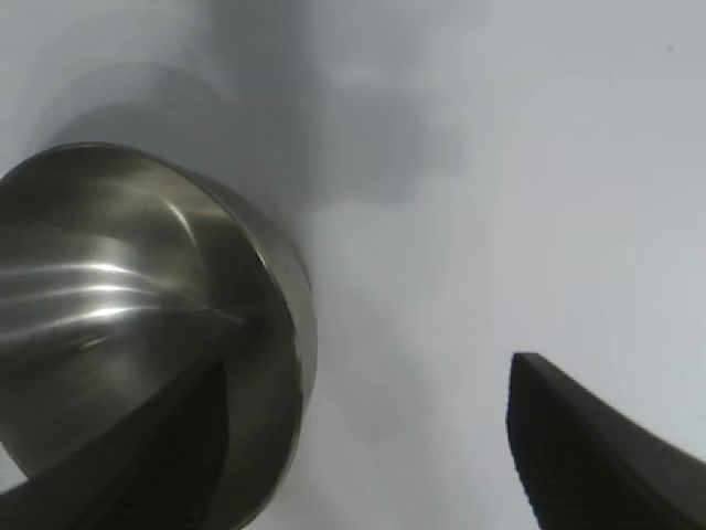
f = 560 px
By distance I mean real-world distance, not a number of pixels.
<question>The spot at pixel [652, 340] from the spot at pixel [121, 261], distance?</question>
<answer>Around 0.292 m.</answer>
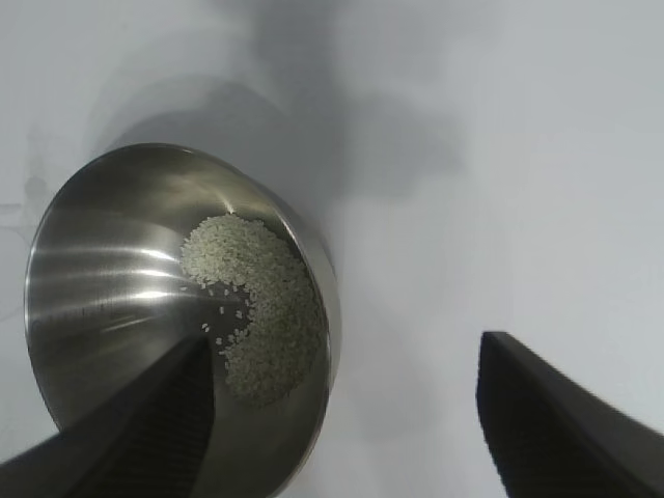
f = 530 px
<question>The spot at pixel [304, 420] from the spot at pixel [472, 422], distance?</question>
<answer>Around 0.101 m.</answer>
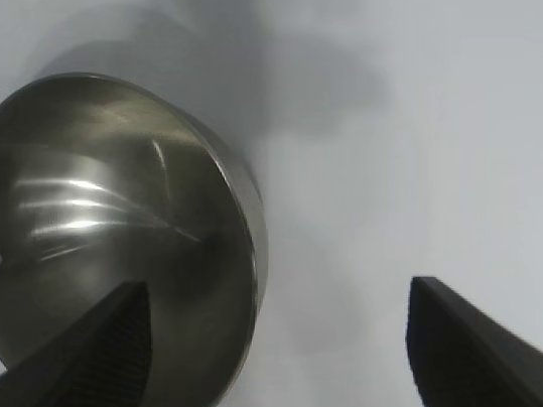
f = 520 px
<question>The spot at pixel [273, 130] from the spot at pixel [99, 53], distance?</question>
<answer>Around 0.136 m.</answer>
